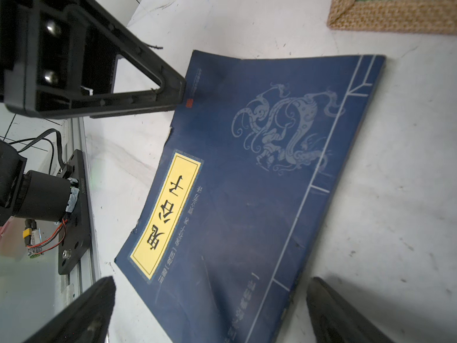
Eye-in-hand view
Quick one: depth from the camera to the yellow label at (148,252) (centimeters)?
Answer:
17.3
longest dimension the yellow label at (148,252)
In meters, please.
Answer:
0.101
